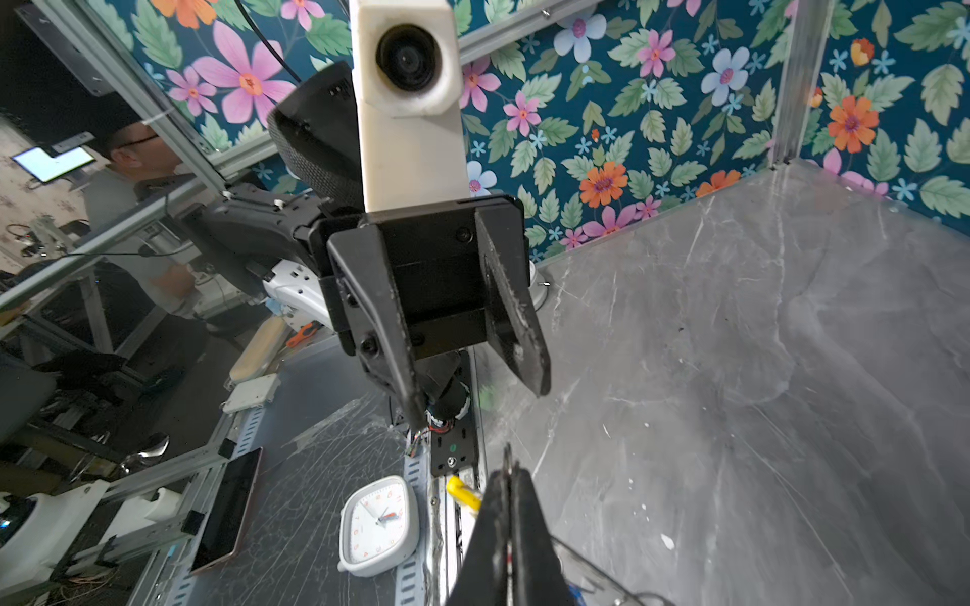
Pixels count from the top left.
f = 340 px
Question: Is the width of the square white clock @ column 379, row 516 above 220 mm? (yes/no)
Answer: no

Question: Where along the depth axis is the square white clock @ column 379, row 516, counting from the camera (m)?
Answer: around 0.436 m

